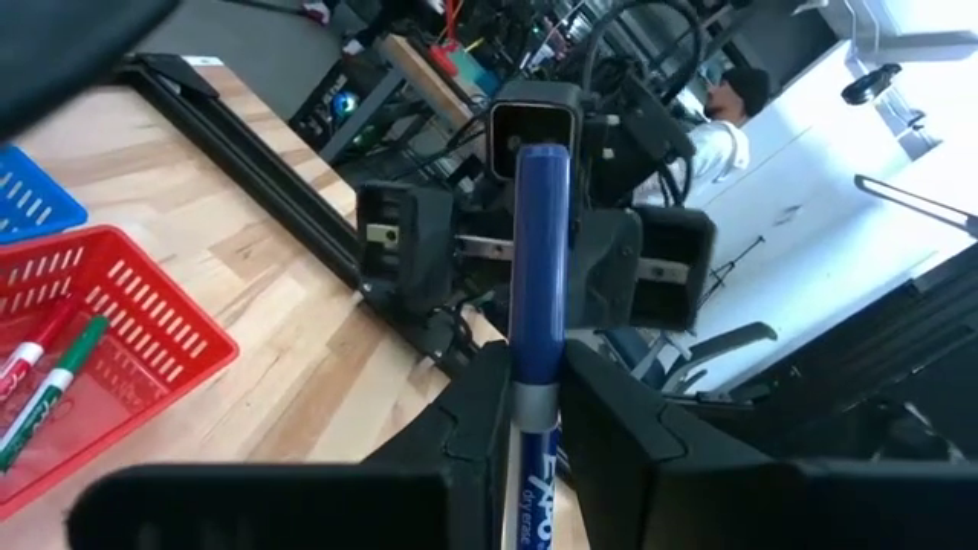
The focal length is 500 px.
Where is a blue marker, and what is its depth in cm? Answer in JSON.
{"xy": [541, 223], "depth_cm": 9.2}
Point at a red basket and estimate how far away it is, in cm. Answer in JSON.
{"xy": [164, 349], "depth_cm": 31.5}
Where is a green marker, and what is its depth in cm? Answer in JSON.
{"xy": [58, 379], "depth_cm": 26.7}
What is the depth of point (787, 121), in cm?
372.6
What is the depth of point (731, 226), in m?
3.961
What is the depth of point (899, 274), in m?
3.505
